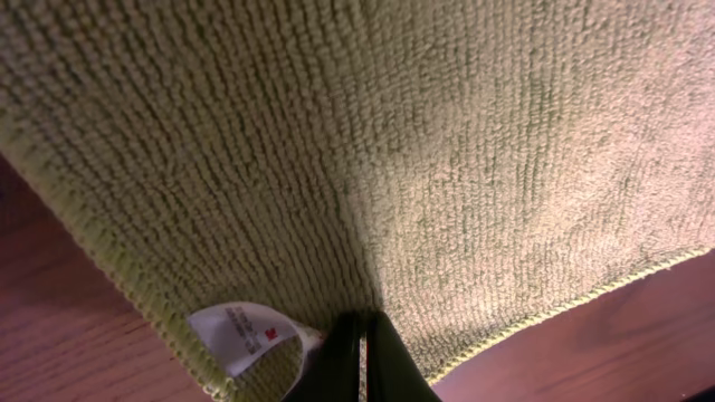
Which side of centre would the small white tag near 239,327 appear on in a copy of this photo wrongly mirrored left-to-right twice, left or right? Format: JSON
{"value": "left"}
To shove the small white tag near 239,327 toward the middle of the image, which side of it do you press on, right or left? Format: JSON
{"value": "left"}
